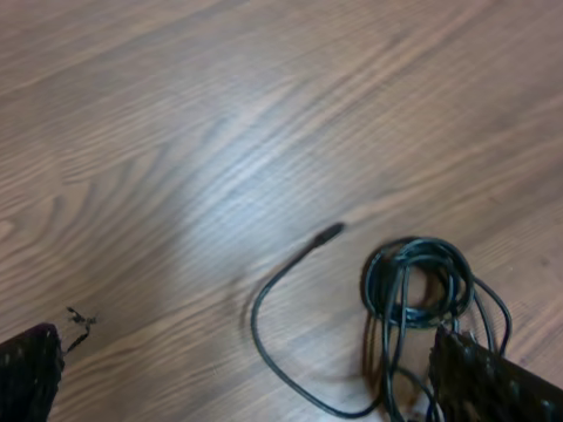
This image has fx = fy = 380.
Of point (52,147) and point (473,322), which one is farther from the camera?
Point (473,322).
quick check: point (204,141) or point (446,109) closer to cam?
Point (204,141).
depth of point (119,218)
293 mm.
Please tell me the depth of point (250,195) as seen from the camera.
317 mm.
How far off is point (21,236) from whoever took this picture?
277 mm.
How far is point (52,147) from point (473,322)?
388 mm.
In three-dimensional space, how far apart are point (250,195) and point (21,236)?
181 mm.
